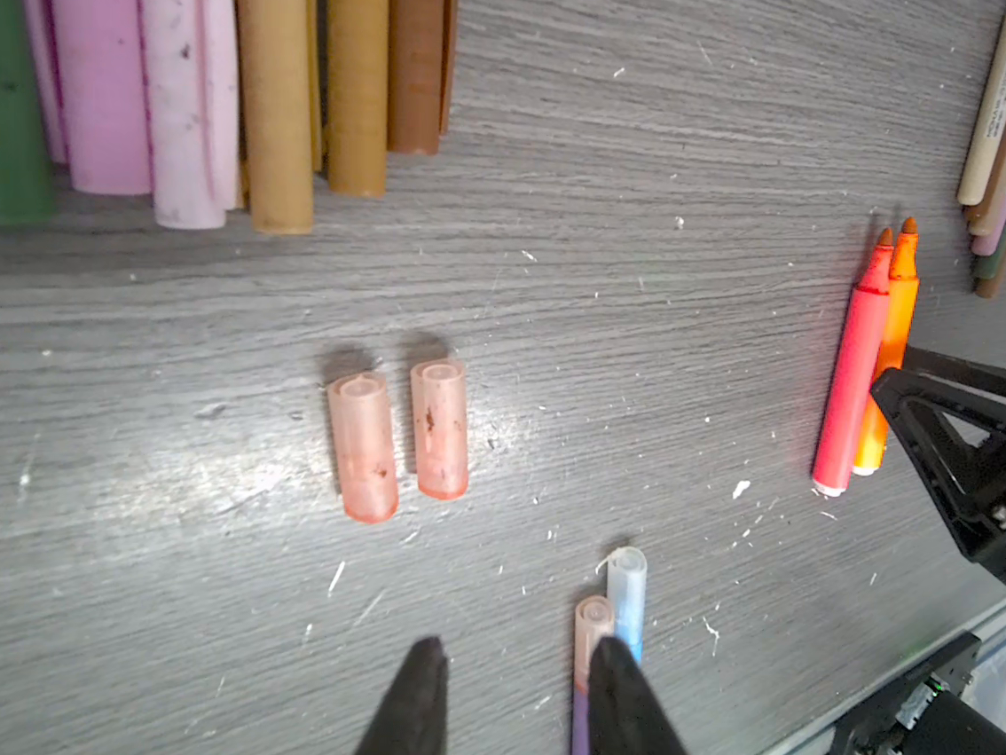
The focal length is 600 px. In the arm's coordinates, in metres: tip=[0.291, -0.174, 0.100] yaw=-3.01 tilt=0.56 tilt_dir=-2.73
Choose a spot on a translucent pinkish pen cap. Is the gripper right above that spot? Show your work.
Translucent pinkish pen cap: at (359, 407)
Where the gripper would land: (361, 468)
Gap right in the picture ≈ 0.001 m
Gap up in the picture ≈ 0.015 m
Picture right, in the arm's axes = (cos(yaw), sin(yaw)) = (cos(-3.01), sin(-3.01)) = (-0.991, -0.131)
Picture up, in the arm's axes = (-sin(yaw), cos(yaw)) = (0.131, -0.991)
Move = gap right × picture right + gap up × picture up = 0.001 × (-0.991, -0.131) + 0.015 × (0.131, -0.991) = (0.001, -0.015) m
Goal = tip + move = (0.291, -0.174) + (0.001, -0.015) = (0.292, -0.189) m
Length of the move = √(0.001² + (-0.015)²) = 0.015 m
Lined up (within 0.02 m)? 0.015 < 0.02, so yes
